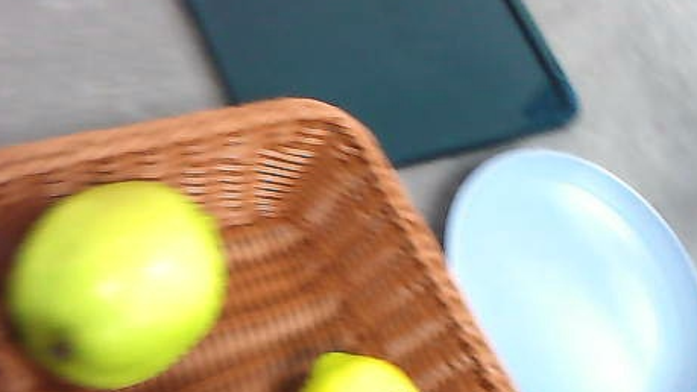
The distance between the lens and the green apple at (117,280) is 24.5 centimetres.
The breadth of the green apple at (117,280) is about 8.1 centimetres.
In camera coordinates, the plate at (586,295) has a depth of 45.8 centimetres.
